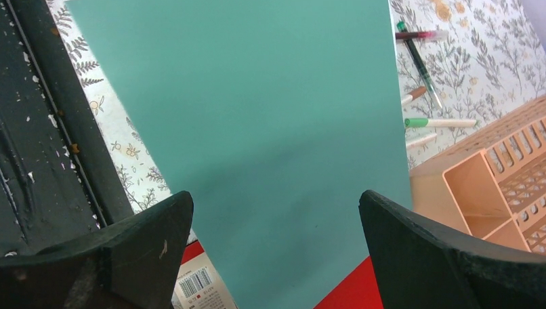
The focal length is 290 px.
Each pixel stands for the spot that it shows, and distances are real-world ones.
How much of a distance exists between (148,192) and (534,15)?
68.5 centimetres

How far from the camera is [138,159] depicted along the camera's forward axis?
319 mm

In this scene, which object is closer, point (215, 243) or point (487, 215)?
point (215, 243)

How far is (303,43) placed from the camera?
0.232 meters

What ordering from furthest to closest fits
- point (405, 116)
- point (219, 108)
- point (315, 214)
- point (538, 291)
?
point (405, 116), point (315, 214), point (219, 108), point (538, 291)

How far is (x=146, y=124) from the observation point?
0.598ft

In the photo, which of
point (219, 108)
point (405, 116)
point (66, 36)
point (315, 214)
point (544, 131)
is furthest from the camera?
point (544, 131)

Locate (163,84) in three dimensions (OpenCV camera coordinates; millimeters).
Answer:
(-68, -44, 184)

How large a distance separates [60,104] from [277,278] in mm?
288

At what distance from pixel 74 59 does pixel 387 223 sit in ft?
1.177

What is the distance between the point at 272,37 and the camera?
0.715 feet

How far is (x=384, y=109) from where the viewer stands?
28.6cm

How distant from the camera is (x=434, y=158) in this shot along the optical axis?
397 mm

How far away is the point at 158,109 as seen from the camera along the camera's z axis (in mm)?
184

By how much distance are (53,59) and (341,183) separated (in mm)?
332

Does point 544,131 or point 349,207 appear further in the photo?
point 544,131

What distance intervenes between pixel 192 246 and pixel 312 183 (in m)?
0.130

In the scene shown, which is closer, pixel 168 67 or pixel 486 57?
pixel 168 67

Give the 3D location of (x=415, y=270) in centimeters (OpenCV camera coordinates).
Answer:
(4.4, 3.6, 8.8)

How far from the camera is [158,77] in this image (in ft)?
0.597

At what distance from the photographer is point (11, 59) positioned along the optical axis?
305 mm

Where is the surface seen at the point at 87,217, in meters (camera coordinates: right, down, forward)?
(-0.189, 0.064, 0.297)

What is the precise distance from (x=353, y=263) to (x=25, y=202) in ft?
1.084
